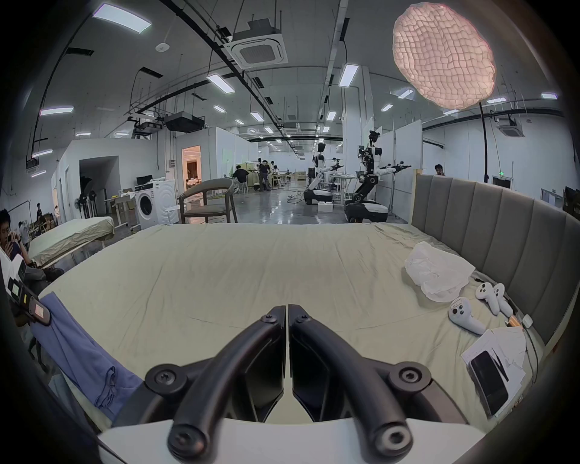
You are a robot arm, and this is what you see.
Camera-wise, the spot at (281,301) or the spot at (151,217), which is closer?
Looks like the spot at (281,301).
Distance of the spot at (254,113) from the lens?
The depth is 20.5 ft.
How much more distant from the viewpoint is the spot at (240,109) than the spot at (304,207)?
Looks like 8.5 ft.
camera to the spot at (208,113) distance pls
The spot at (208,113) sits about 20.7 ft away.
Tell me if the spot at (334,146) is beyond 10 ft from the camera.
Yes.
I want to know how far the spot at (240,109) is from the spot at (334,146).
Estimated: 15.7 ft.
